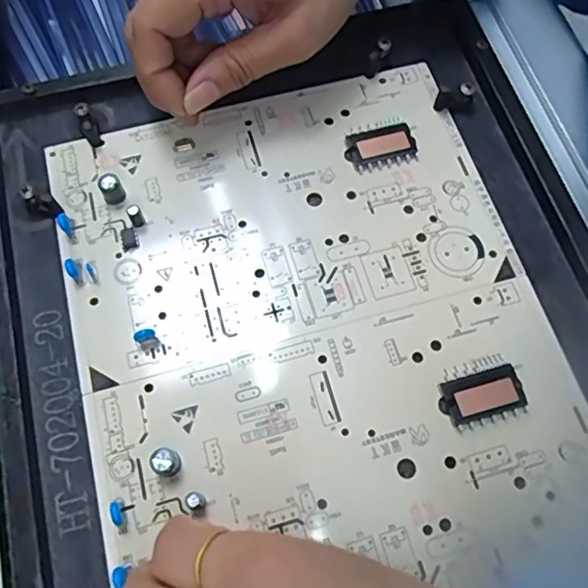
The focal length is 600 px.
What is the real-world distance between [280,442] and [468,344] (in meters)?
0.094

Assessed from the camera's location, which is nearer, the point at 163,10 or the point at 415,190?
the point at 163,10

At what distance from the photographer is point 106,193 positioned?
28.5 cm

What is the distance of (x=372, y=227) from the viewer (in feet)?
0.949

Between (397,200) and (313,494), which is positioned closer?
(313,494)

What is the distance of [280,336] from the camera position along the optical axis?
268mm

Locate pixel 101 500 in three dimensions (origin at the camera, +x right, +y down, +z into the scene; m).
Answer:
(-0.077, 0.083, 0.243)

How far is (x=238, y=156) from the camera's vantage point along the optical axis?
304 mm

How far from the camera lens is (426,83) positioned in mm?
321

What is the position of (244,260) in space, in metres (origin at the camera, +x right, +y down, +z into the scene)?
(-0.023, -0.016, 0.283)

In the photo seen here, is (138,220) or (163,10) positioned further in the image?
(138,220)

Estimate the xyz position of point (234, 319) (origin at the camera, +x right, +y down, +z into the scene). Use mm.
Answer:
(-27, 12, 272)

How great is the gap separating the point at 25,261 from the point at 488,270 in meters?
0.220

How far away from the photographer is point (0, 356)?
0.252 m

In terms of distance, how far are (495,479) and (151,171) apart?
21.4 centimetres

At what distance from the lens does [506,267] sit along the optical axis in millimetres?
282

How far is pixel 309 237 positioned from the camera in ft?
0.940

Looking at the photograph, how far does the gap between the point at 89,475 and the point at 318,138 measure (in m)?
0.193

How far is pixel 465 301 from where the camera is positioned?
0.905 ft

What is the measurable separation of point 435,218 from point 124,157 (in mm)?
160

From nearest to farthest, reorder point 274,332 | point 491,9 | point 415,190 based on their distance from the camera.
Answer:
point 274,332 < point 415,190 < point 491,9

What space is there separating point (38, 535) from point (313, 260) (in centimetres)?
16.0

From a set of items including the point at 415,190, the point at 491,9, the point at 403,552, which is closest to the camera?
the point at 403,552
